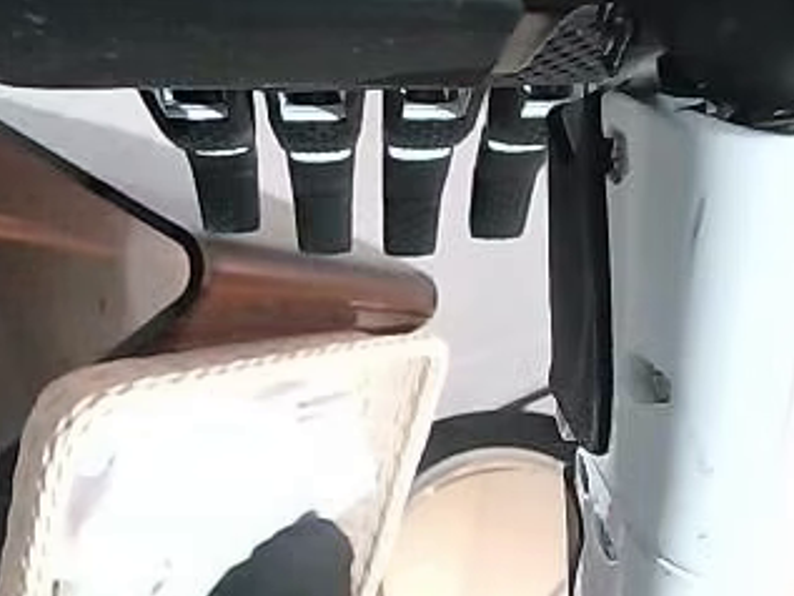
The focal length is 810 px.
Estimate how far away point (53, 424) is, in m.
0.368
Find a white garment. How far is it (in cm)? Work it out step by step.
Position in the image: (189, 482)
Endpoints: (56, 579), (322, 394)
Span in the image = sqrt((322 - 56)^2 + (579 - 394)^2) = 324 px
Physical span: about 17.5 cm
Distance from the camera = focal length * physical span / span in the image = 810 * 17.5 / 324 = 43.8 cm
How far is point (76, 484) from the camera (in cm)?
37.8
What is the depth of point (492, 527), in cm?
71.1
